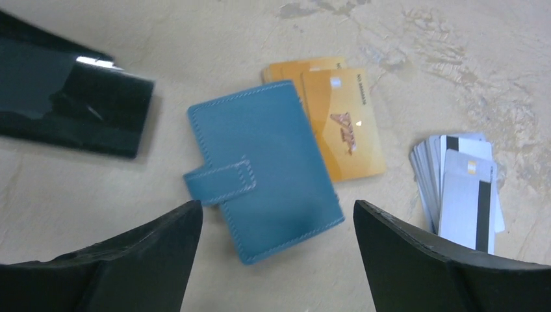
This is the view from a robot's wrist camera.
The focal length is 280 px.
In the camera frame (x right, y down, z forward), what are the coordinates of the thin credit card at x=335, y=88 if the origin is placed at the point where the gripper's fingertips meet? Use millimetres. (44, -81, 69)
